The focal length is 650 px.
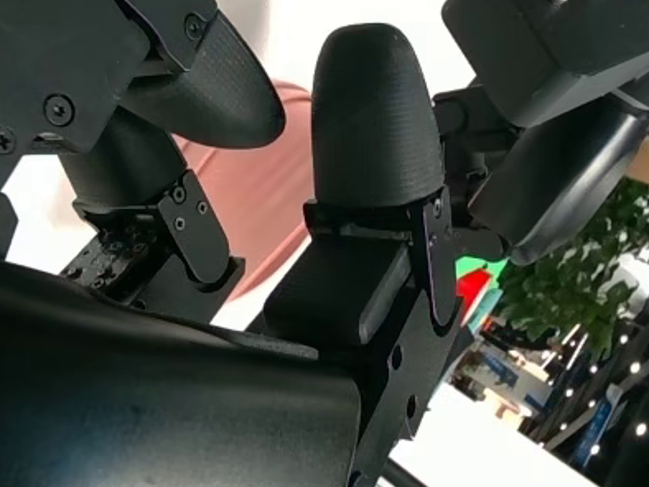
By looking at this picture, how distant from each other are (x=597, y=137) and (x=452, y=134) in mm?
80

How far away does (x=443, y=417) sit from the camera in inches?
82.68

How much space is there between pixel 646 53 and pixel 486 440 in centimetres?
208.1

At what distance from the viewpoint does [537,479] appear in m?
2.04

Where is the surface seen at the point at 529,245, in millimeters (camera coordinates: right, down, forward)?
(91, 1, 281)

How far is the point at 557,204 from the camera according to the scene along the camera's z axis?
0.884 feet

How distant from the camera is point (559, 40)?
0.547 ft

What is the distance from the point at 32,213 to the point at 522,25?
0.23 meters

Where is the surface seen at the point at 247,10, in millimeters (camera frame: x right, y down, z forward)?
(-41, -125, 349)

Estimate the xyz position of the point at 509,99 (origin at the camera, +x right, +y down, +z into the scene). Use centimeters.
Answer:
(5.3, -4.2, 18.2)

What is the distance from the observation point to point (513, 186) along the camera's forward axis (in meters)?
0.28

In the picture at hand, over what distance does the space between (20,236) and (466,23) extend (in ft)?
0.73

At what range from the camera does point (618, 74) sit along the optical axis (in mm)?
181

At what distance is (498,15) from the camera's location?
0.572 ft

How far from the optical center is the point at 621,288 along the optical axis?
398.0 centimetres

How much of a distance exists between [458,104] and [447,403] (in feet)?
6.35

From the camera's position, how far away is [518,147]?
10.92 inches
